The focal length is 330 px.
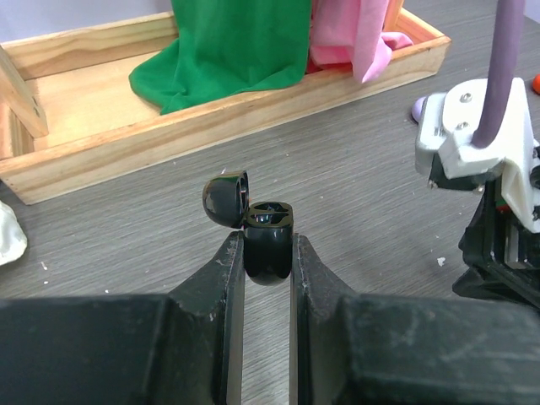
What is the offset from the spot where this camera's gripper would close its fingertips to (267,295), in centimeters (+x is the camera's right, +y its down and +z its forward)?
(-0.1, 6.3, 13.9)

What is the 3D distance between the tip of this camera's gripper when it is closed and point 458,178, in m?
0.10

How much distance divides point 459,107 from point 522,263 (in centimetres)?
8.3

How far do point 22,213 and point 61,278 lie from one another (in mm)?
93

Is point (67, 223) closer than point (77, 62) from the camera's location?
Yes

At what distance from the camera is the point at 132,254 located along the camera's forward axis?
307 millimetres

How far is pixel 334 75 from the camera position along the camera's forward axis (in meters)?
0.40

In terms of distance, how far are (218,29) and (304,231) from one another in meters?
0.25

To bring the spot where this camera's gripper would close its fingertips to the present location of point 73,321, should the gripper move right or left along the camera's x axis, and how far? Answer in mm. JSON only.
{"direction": "left", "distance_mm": 17}

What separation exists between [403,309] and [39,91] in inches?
20.93

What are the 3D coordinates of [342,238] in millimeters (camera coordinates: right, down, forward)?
(70, 34, 325)

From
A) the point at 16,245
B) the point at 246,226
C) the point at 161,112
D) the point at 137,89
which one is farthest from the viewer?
the point at 137,89

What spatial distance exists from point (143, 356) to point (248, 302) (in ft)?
0.84

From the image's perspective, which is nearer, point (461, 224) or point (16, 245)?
point (16, 245)

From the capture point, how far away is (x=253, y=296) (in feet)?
0.94

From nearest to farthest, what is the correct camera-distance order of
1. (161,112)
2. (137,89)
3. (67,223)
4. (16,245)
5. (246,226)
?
(246,226)
(16,245)
(67,223)
(161,112)
(137,89)

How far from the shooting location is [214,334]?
0.235 ft

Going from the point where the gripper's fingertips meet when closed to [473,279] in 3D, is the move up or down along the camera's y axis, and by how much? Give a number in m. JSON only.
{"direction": "down", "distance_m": 0.036}

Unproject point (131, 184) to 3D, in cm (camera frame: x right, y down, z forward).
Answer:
(-15.0, -2.1, 35.5)

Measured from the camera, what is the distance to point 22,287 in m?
0.28

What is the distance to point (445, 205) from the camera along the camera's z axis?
354 millimetres

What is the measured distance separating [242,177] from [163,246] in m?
0.20

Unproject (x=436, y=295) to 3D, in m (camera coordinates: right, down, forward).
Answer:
(0.149, 0.082, 0.294)

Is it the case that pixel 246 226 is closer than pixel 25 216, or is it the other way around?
pixel 246 226

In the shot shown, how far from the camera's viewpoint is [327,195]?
0.36 m

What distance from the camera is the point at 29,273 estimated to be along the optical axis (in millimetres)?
291

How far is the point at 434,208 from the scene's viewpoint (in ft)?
1.15
